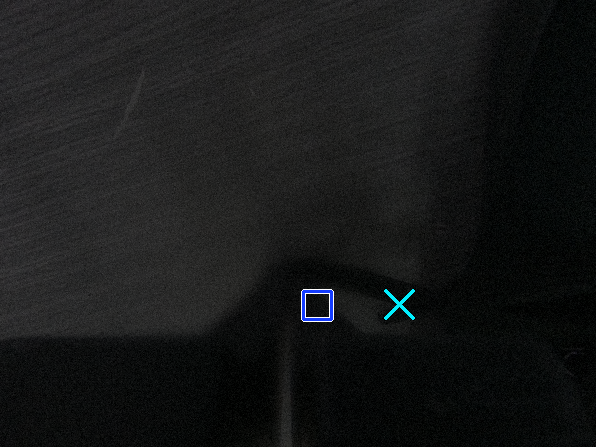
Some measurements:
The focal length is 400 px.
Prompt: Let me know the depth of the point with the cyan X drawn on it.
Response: 14.2 centimetres from the camera.

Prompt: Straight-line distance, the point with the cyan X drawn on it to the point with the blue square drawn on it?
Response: Best guess: 5.3 centimetres.

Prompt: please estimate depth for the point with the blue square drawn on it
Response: 10.0 centimetres or so.

